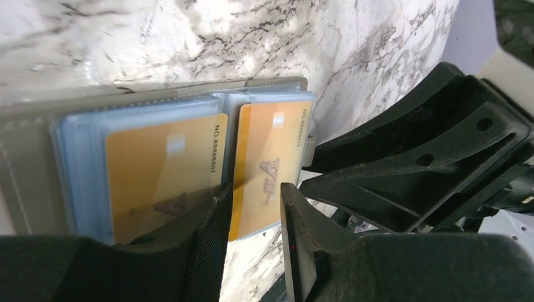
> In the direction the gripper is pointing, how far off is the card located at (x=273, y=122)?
3.1 centimetres
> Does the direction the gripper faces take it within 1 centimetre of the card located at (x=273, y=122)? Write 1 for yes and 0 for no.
0
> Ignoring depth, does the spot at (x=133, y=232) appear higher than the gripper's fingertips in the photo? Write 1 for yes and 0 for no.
0
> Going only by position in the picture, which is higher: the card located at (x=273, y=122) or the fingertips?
the card located at (x=273, y=122)
